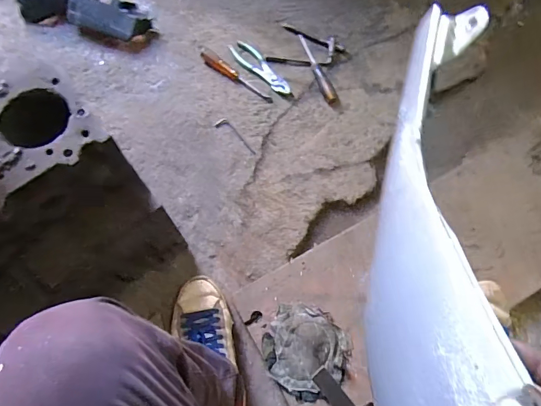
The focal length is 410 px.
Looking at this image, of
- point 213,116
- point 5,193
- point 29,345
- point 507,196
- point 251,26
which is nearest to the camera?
point 29,345

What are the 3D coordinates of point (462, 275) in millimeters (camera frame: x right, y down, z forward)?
(122, 46, 251)

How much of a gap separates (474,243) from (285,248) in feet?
1.207

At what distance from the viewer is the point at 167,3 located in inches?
43.09

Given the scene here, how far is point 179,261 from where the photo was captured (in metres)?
0.768

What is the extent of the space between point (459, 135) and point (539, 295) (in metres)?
0.395

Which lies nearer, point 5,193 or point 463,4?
point 5,193

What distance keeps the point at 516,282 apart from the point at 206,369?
60.0 centimetres

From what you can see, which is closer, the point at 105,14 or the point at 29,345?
the point at 29,345

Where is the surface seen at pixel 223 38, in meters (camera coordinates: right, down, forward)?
(-0.116, -0.412, 1.040)

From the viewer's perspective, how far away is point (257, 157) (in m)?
0.894

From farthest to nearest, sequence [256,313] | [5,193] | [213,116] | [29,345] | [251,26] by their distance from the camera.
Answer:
[251,26]
[213,116]
[256,313]
[5,193]
[29,345]

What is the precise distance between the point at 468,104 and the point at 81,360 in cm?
100.9

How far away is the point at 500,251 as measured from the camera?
2.534 ft

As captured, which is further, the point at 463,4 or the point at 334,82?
the point at 463,4

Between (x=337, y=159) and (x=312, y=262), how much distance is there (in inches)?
10.22

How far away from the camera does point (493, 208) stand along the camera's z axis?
2.660 ft

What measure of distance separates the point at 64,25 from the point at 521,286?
3.880 feet

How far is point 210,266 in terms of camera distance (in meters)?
0.789

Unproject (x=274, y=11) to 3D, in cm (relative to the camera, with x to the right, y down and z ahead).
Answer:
(1.2, -50.6, 109.9)

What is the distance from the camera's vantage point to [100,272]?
25.99 inches

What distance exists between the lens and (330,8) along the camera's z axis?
111.5 cm

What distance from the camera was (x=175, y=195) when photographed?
84.4 centimetres
